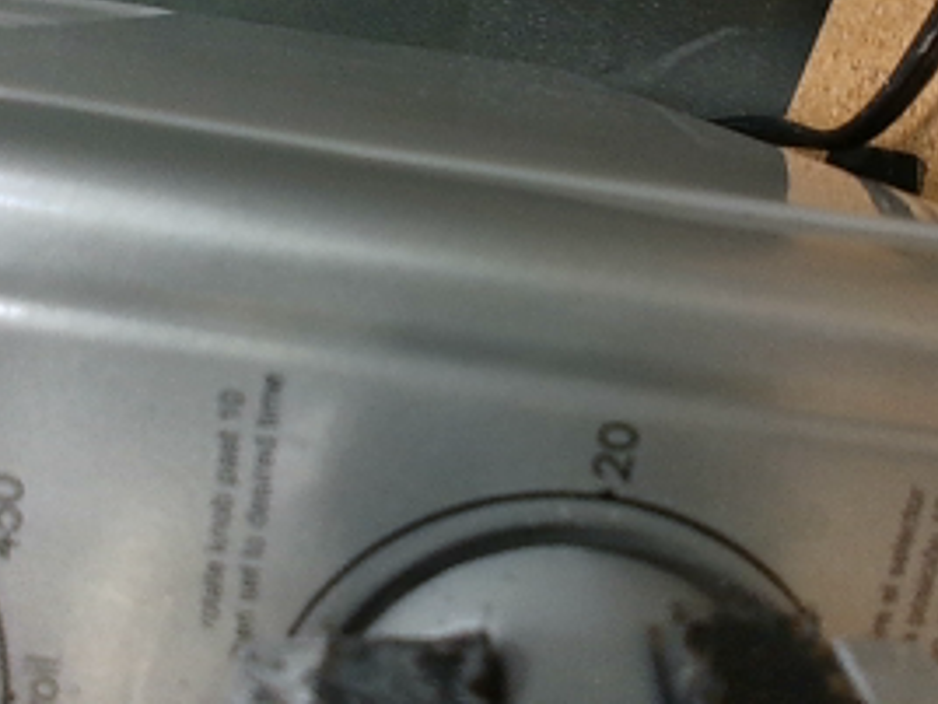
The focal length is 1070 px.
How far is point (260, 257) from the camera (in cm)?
7.0
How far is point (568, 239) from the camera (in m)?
0.07
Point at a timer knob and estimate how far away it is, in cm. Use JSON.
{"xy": [551, 583], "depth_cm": 7.4}
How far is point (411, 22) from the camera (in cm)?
33.2
